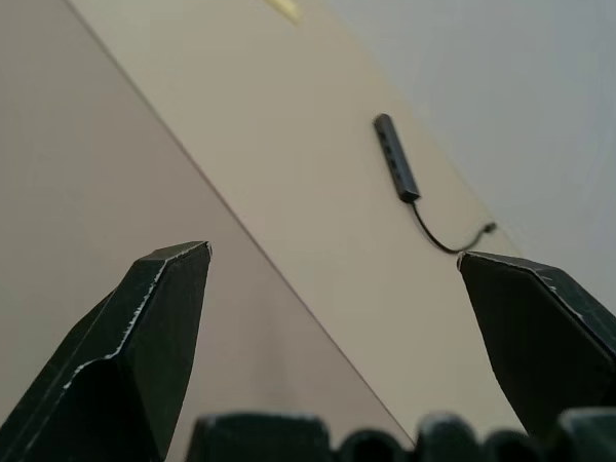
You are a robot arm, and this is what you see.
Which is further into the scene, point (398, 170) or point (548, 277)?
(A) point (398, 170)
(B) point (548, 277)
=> A
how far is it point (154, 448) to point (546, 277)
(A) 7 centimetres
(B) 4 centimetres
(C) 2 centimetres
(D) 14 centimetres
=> A
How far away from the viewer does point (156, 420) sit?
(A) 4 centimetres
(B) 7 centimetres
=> B
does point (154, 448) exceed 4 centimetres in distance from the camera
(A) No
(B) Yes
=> B
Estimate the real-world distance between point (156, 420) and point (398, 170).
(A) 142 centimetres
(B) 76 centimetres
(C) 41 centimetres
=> C
